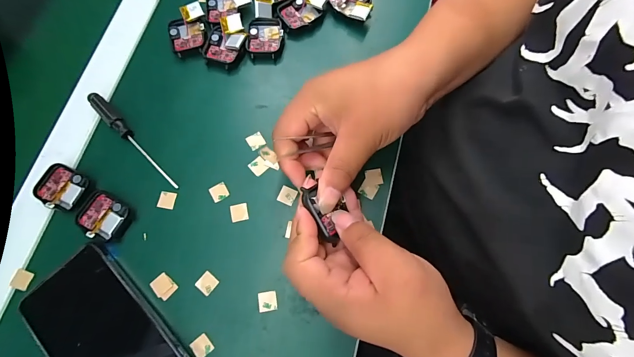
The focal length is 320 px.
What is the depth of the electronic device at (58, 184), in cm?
29.2
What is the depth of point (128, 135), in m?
0.299
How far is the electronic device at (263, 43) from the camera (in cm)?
33.6
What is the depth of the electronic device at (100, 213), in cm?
28.5
